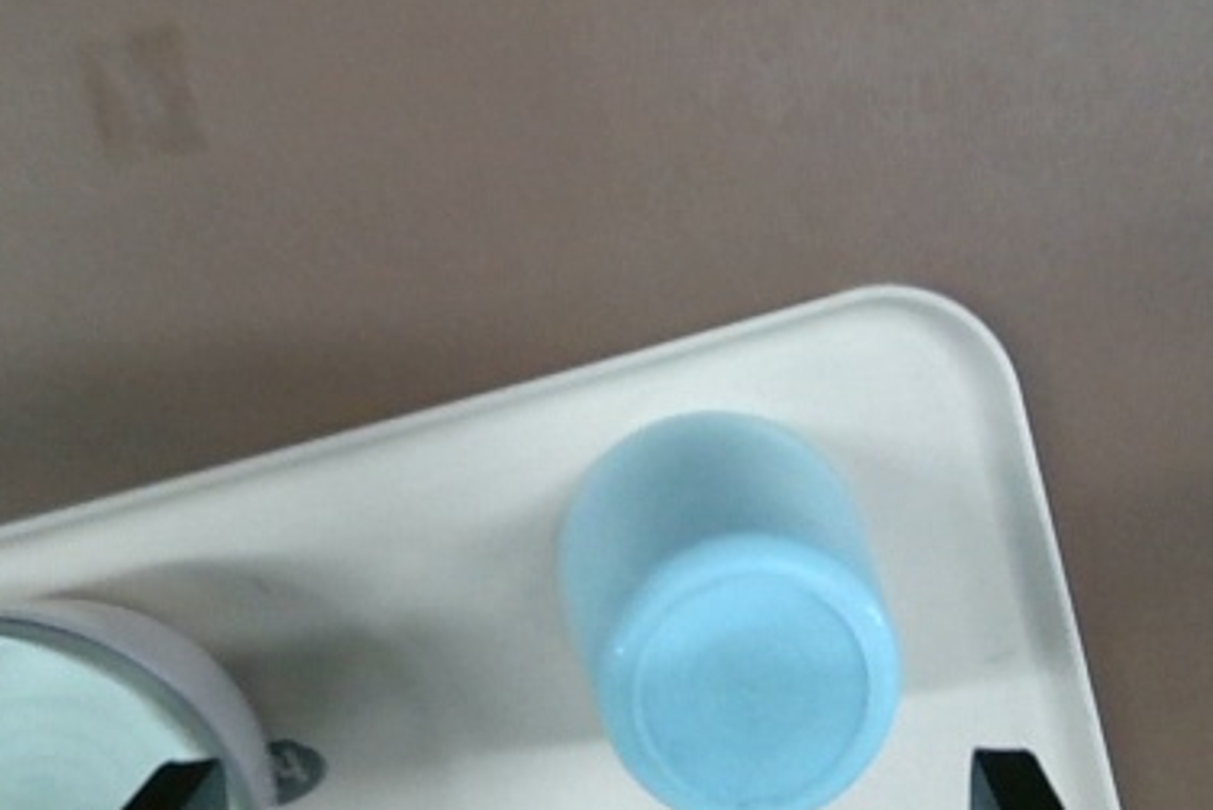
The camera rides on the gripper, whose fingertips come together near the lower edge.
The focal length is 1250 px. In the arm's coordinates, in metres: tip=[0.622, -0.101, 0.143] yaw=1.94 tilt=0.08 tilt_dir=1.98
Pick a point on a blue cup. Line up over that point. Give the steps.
Blue cup: at (733, 643)
Spot straight below the gripper: (600, 584)
Error right in the picture ≈ 0.024 m
Error up in the picture ≈ -0.007 m
Picture right, in the arm's axes = (cos(yaw), sin(yaw)) = (cos(1.94), sin(1.94)) = (-0.361, 0.933)
Picture up, in the arm's axes = (-sin(yaw), cos(yaw)) = (-0.933, -0.361)
Move = error right * picture right + error up * picture up = 0.024 * (-0.361, 0.933) + (-0.007) * (-0.933, -0.361) = (-0.002, 0.025) m
New position = tip + move = (0.622, -0.101) + (-0.002, 0.025) = (0.620, -0.076) m
Distance to move = sqrt((-0.002)^2 + 0.025^2) = 0.025 m
Lined up already (within 0.02 m)? 0.025 >= 0.02, so no
